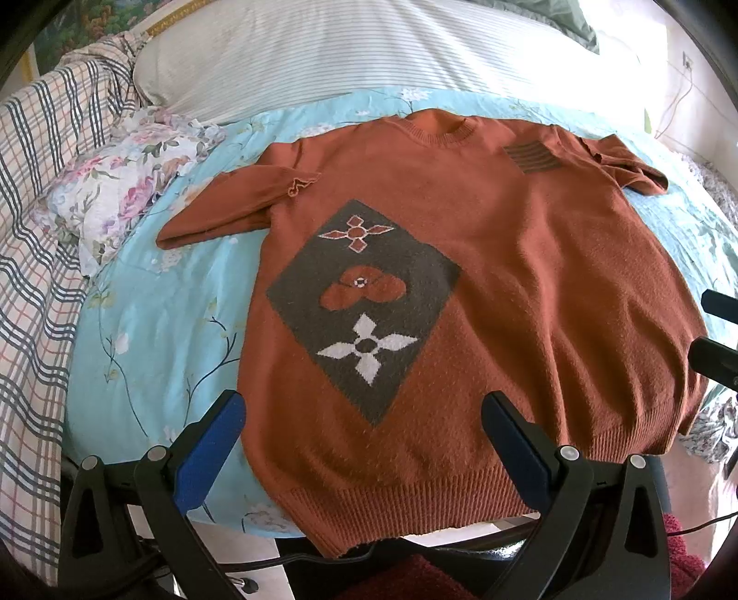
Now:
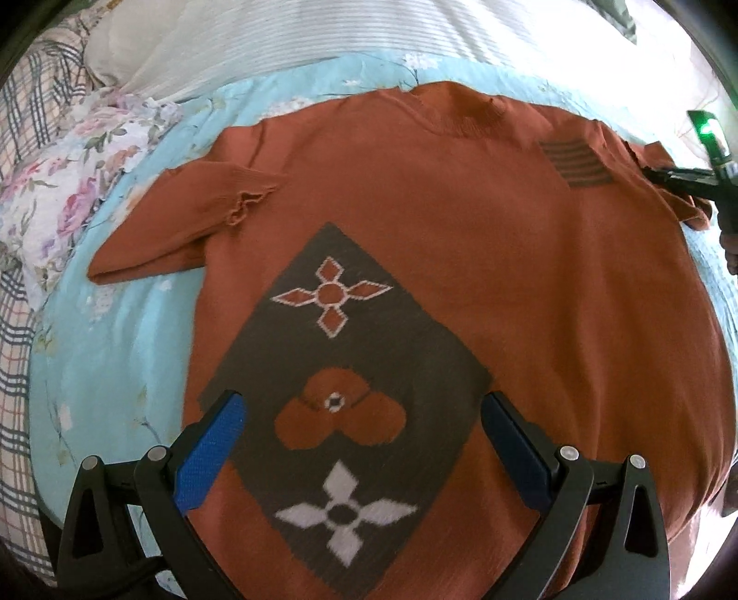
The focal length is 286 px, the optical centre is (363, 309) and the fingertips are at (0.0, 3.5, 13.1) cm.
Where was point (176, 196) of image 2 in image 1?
[234, 188]
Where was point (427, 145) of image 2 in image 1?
[418, 153]
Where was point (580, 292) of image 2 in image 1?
[525, 228]
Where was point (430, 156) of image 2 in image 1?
[420, 160]
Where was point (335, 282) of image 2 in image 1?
[359, 226]
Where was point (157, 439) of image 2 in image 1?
[224, 328]
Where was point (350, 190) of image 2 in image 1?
[365, 181]
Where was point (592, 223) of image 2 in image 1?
[541, 193]
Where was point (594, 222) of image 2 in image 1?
[542, 192]
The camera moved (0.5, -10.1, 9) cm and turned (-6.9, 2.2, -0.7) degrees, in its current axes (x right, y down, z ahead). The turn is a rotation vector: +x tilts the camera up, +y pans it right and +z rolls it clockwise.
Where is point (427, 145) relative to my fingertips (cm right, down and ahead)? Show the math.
Same point in image 1: (418, 153)
Lens distortion: too large to triangulate
Depth by eye ≈ 24.7 cm
Right of the camera ≈ 6.4 cm
Down from the camera ≈ -16.5 cm
Offset = (right, down, depth) - fingertips = (6.4, -16.5, 24.7) - (0.0, 3.5, 13.1) = (6.4, -20.0, 11.6) cm
If I closed now, would that point be between the fingertips? no
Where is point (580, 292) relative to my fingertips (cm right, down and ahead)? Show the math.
Same point in image 1: (525, 228)
Lens distortion: too large to triangulate
Depth by eye ≈ 15.6 cm
Right of the camera ≈ 15.1 cm
Down from the camera ≈ -1.2 cm
Offset = (right, down, depth) - fingertips = (15.1, -1.2, 15.6) - (0.0, 3.5, 13.1) = (15.1, -4.7, 2.5) cm
If I closed now, would that point be between the fingertips? no
